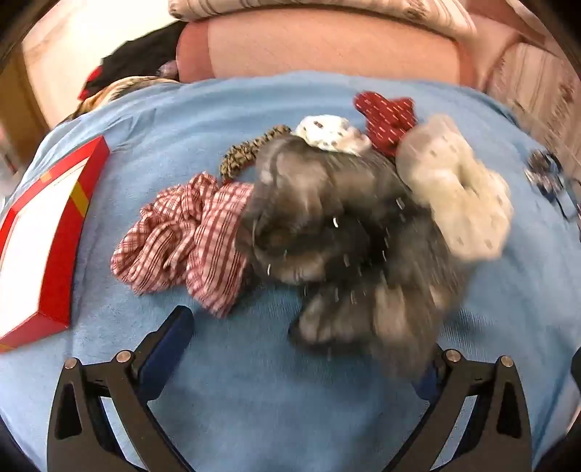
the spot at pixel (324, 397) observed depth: 81 mm.
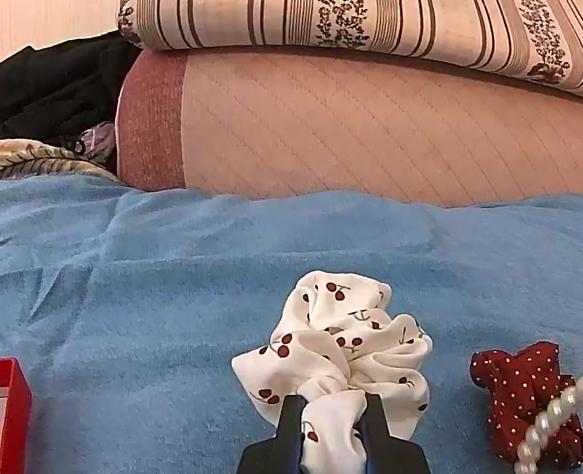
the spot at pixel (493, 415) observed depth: 163 mm.
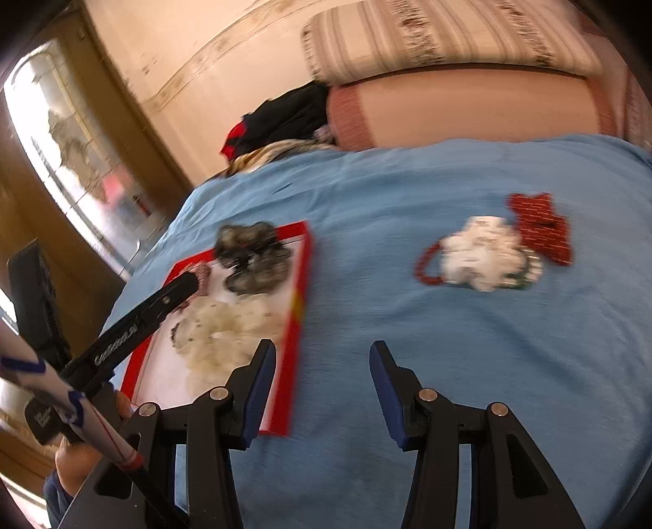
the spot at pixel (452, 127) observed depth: 414 mm.
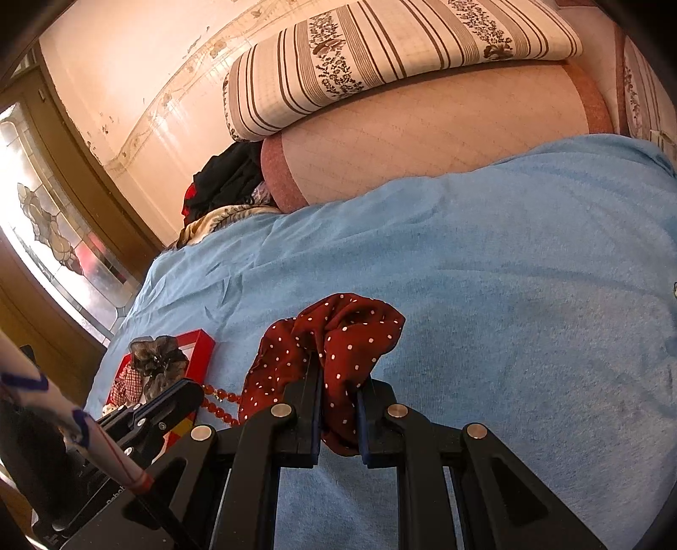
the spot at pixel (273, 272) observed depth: 357 mm.
